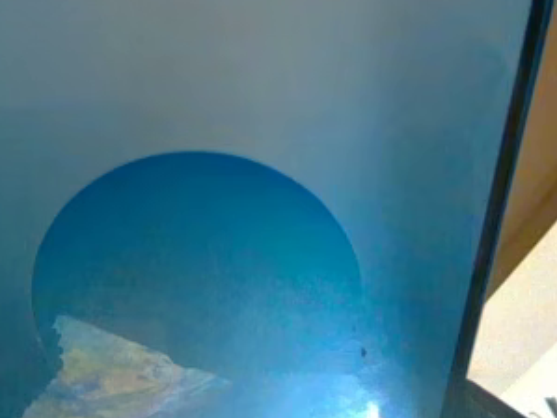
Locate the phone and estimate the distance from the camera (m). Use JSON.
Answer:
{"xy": [203, 228], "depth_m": 0.077}

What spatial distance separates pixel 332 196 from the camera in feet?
0.251

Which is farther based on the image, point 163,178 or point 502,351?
point 502,351

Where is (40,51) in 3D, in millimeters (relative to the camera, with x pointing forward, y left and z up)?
(66, 27, 18)

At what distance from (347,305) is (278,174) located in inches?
0.81

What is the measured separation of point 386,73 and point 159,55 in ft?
0.086

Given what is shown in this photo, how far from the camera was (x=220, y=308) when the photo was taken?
81 millimetres

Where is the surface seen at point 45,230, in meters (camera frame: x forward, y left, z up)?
(0.074, 0.030, -0.003)

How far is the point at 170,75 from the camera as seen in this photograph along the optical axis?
0.069 m

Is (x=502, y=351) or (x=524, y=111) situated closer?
(x=524, y=111)

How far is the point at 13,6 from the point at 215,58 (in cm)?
2.3

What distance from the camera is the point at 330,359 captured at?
85mm

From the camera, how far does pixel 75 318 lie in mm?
78

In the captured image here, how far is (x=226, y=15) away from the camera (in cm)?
6.7

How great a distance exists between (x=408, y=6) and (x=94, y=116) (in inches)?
1.50

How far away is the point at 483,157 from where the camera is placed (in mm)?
77

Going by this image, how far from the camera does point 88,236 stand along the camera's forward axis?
75 mm
